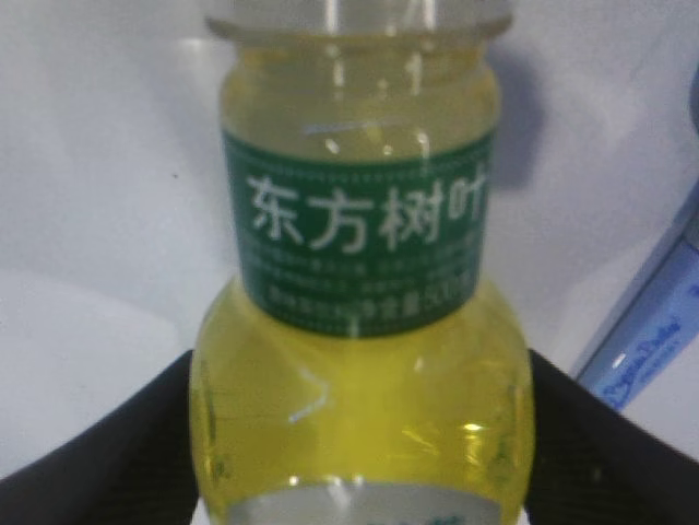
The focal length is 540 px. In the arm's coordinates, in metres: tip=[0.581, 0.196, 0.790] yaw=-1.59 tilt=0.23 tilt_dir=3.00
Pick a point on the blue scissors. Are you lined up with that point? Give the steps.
Blue scissors: pixel (654, 328)
Going straight down, the gripper lands at: (362, 308)
Gap right in the picture ≈ 0.073 m
Gap up in the picture ≈ 0.001 m
Picture right, in the arm's axes = (cos(yaw), sin(yaw)) = (cos(-1.59), sin(-1.59)) = (-0.019, -1.000)
Picture up, in the arm's axes = (-sin(yaw), cos(yaw)) = (1.000, -0.019)
Move = gap right × picture right + gap up × picture up = 0.073 × (-0.019, -1.000) + 0.001 × (1.000, -0.019) = (0.000, -0.073) m
New position = tip + move = (0.581, 0.196) + (0.000, -0.073) = (0.581, 0.123) m
Distance to move = √(0.000² + (-0.073)²) = 0.073 m
Lined up (within 0.02 m)? 0.073 ≥ 0.02, so no
